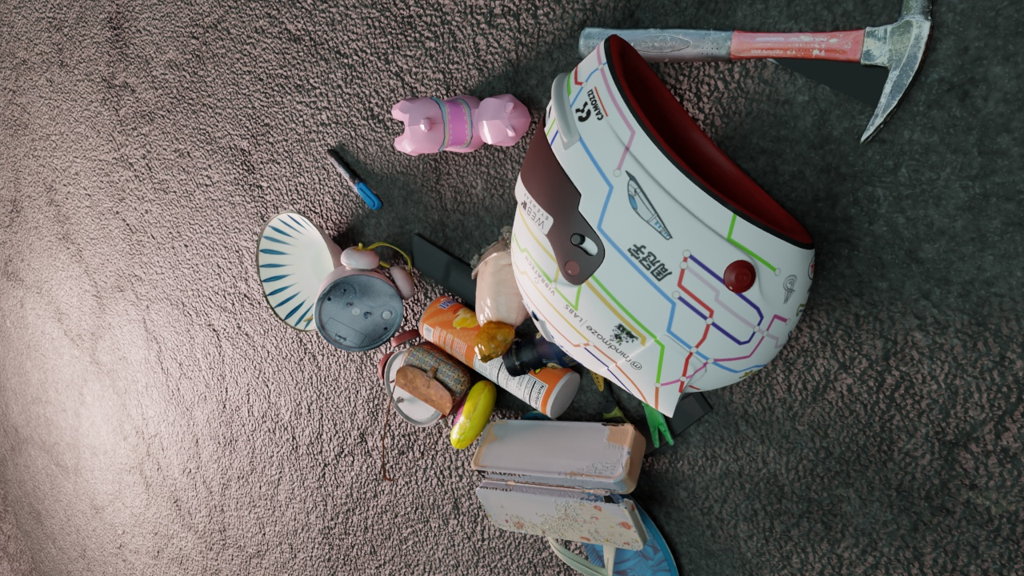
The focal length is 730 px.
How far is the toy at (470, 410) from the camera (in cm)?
94.0
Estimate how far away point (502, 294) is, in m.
0.811
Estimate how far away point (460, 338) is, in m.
0.883
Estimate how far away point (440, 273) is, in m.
0.953
